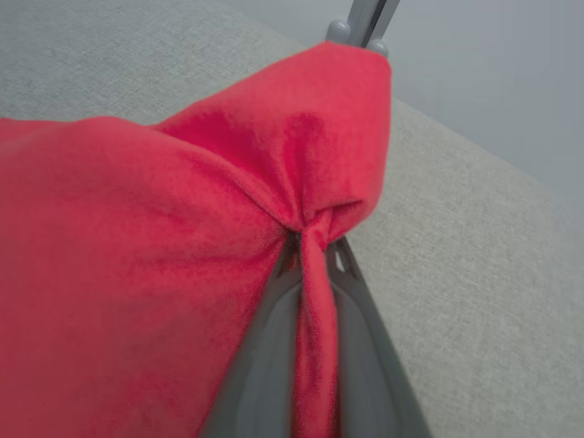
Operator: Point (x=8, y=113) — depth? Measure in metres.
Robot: 0.17 metres
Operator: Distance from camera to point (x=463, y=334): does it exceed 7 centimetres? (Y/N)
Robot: Y
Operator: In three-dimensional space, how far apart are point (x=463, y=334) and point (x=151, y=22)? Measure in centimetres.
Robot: 30 centimetres
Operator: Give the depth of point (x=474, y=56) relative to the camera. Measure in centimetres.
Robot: 41 centimetres
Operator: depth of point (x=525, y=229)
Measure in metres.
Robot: 0.21 metres
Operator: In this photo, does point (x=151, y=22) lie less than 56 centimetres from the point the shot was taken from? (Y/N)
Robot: Y
